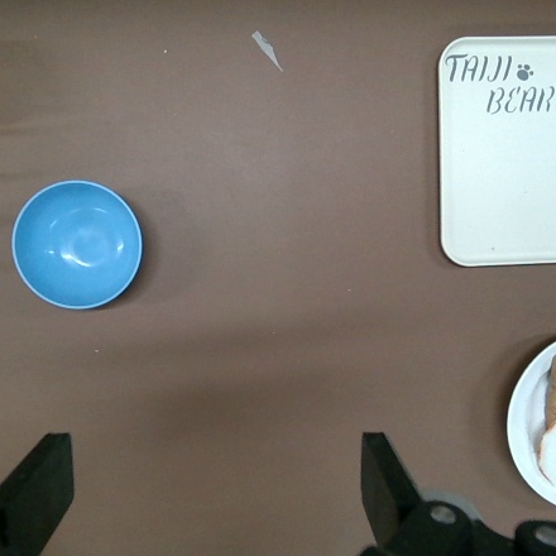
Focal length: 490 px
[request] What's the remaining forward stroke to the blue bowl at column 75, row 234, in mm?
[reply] Approx. 386 mm
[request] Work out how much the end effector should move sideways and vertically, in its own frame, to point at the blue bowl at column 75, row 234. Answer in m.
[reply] 0.184 m left, then 0.055 m up
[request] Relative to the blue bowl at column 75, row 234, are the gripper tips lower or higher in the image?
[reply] Lower
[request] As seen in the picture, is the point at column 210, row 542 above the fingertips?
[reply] No
